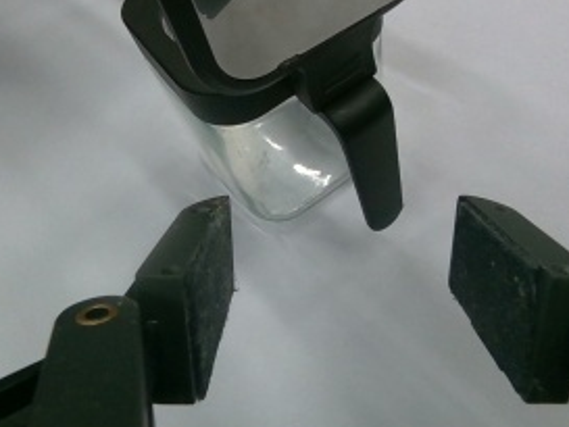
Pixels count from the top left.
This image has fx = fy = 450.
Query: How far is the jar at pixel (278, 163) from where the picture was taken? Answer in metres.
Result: 0.207
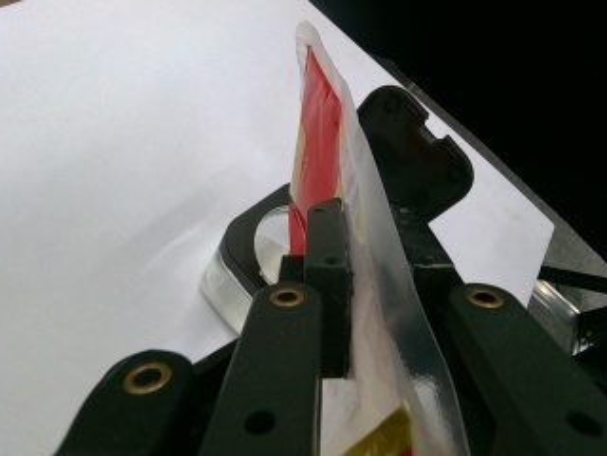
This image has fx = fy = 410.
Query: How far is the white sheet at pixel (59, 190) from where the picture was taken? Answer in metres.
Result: 0.278
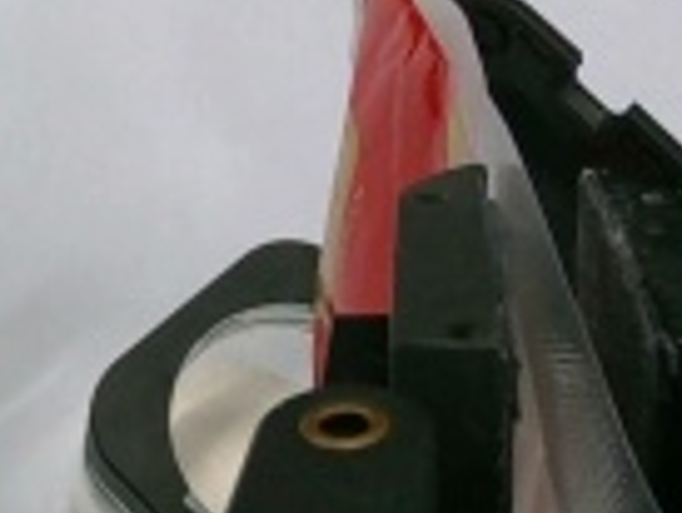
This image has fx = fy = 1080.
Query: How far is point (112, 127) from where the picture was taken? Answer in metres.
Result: 0.352
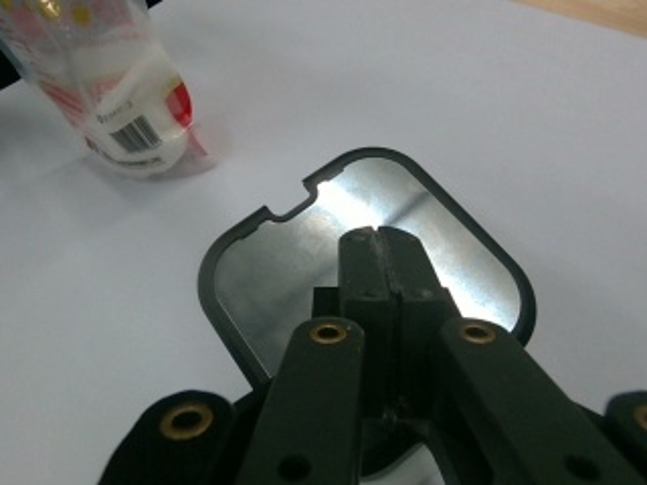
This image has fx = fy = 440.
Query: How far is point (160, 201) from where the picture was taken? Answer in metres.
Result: 0.298
